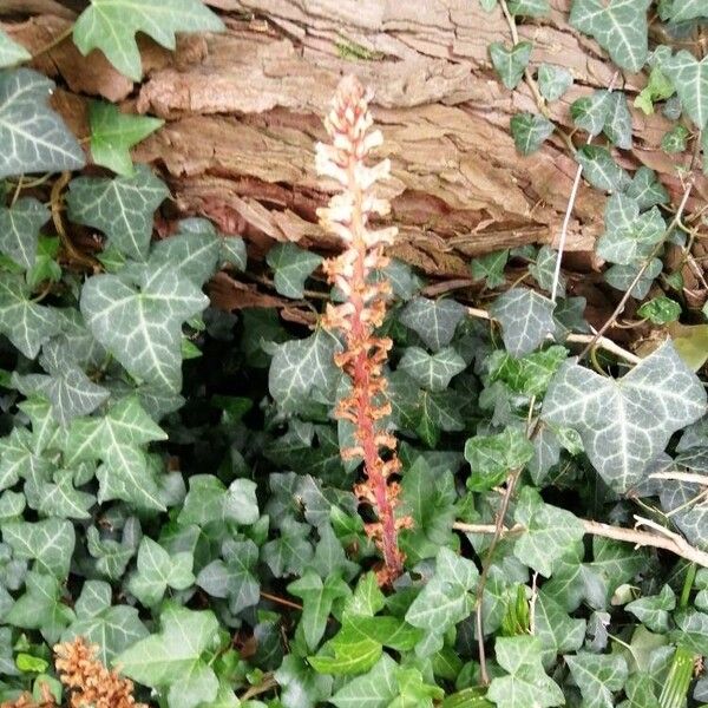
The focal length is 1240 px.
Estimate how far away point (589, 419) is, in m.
0.758
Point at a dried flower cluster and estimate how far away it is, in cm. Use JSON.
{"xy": [362, 303], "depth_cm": 65.9}
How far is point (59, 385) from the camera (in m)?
0.790
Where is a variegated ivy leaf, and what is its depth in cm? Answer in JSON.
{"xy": [625, 412], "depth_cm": 75.4}
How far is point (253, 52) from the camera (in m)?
0.724
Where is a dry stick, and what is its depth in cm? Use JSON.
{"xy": [574, 338], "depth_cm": 83.8}
